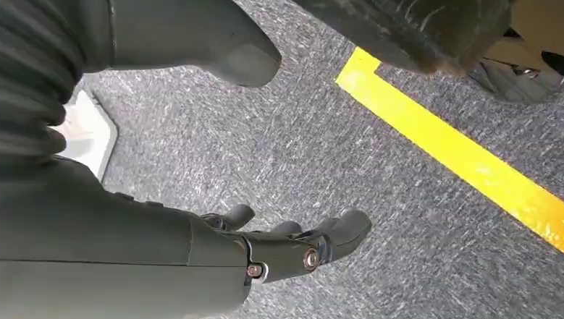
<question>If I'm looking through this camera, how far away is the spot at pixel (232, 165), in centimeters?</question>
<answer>~84.1 centimetres.</answer>
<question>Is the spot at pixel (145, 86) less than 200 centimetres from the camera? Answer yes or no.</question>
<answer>Yes.</answer>
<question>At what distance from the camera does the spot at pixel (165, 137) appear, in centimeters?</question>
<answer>~98.1 centimetres.</answer>
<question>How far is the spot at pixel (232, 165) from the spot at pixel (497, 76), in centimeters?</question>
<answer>~60.6 centimetres.</answer>
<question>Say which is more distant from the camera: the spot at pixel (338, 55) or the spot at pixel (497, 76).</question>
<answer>The spot at pixel (338, 55).</answer>
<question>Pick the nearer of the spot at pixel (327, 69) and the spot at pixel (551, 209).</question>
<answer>The spot at pixel (551, 209).</answer>
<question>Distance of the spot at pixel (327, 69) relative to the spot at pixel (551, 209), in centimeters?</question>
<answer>~46.2 centimetres.</answer>
